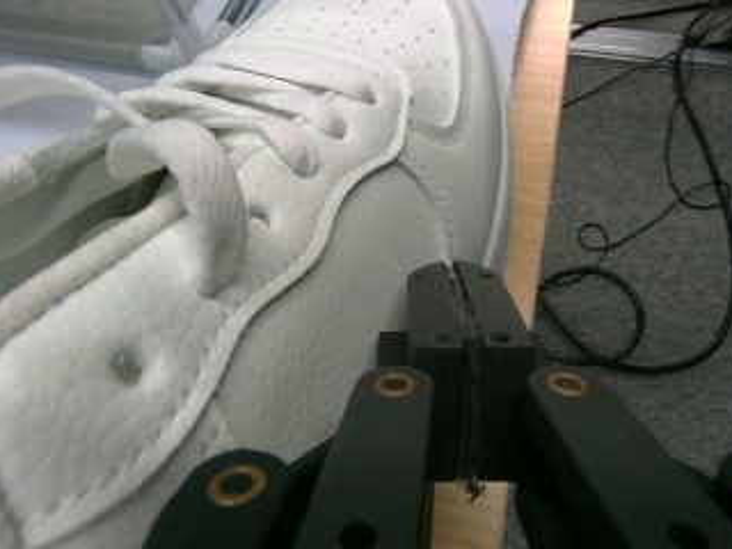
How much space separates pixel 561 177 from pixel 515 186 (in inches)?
32.39

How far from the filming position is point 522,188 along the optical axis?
0.652 ft

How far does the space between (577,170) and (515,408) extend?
0.98 m

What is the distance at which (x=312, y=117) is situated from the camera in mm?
130

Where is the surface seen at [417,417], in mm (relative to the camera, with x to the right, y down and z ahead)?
(7, 19, 64)

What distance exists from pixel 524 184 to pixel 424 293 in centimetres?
12.2

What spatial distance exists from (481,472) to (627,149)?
1.04m

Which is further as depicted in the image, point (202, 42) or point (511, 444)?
point (202, 42)

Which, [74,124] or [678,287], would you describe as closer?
[74,124]

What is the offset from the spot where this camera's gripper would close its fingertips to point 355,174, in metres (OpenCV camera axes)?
(-0.020, -0.029, 0.004)

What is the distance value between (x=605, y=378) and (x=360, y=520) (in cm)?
82.6

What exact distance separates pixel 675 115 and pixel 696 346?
49.5cm

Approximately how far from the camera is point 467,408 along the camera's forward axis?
0.08 metres

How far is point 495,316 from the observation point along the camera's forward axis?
8.7 cm

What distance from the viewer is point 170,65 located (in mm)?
228

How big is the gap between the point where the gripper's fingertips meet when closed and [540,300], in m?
0.78

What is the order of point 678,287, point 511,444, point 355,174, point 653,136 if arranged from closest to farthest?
1. point 511,444
2. point 355,174
3. point 678,287
4. point 653,136

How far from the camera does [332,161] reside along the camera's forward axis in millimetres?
127

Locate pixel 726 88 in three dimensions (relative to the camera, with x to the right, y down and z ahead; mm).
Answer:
(752, -390, 972)

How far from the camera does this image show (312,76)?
0.458 feet

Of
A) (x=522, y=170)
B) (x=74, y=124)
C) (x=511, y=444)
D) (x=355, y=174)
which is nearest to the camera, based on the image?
(x=511, y=444)

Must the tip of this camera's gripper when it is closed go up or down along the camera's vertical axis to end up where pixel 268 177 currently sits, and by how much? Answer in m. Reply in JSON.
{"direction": "up", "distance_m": 0.029}

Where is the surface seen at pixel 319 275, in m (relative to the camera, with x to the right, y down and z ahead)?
(-0.008, 0.000, 0.092)

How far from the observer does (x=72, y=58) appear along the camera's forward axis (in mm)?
243

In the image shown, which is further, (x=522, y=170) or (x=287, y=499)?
(x=522, y=170)

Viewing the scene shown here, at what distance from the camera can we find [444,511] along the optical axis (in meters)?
0.15

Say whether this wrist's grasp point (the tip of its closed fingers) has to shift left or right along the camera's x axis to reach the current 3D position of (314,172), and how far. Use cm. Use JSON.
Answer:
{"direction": "left", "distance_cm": 3.0}
